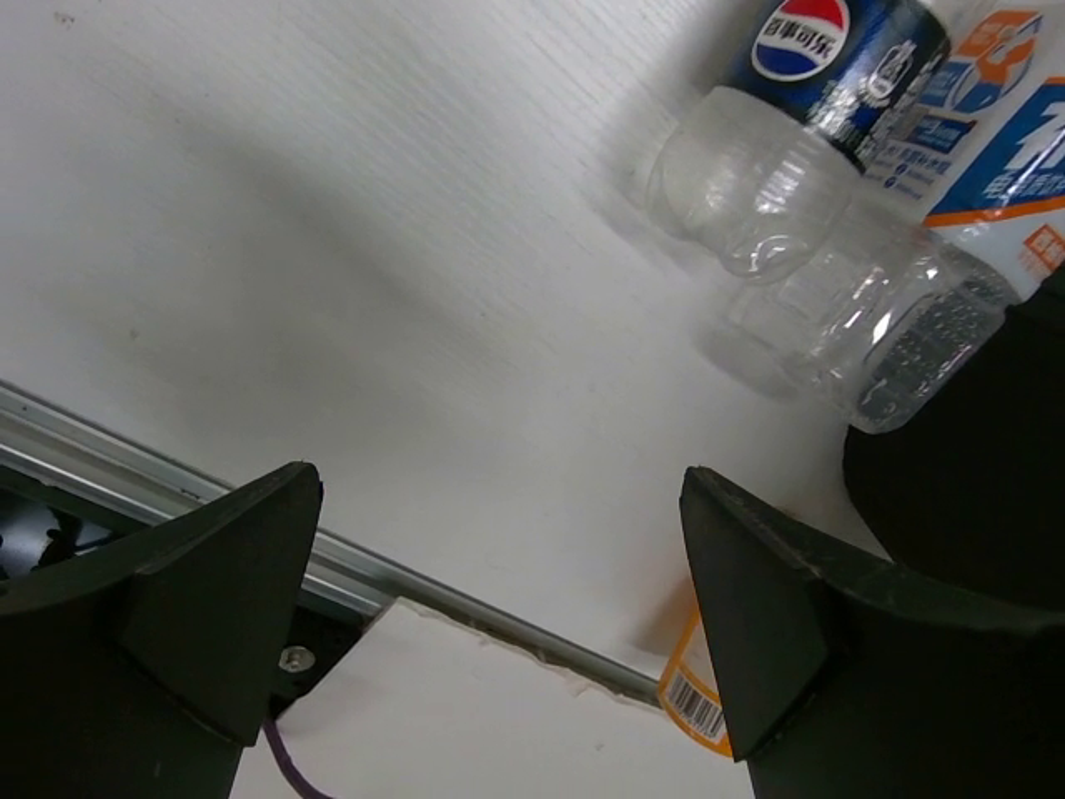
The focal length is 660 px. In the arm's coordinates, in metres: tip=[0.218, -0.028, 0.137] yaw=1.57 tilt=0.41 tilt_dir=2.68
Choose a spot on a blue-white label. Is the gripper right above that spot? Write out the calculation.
Blue-white label: at (844, 65)
Where the gripper would land: (449, 290)
Offset right in the picture ≈ 0.111 m
Offset up in the picture ≈ 0.080 m
Picture right, in the arm's axes = (cos(yaw), sin(yaw)) = (cos(1.57), sin(1.57)) = (0.001, 1.000)
Picture up, in the arm's axes = (-sin(yaw), cos(yaw)) = (-1.000, 0.001)
Move = offset right · picture right + offset up · picture up = 0.111 · (0.001, 1.000) + 0.080 · (-1.000, 0.001) = (-0.080, 0.111) m
New position = tip + move = (0.218, -0.028) + (-0.080, 0.111) = (0.138, 0.083) m
Distance to move = √((-0.080)² + 0.111²) = 0.137 m
Lined up (within 0.02 m)? 0.137 ≥ 0.02, so no
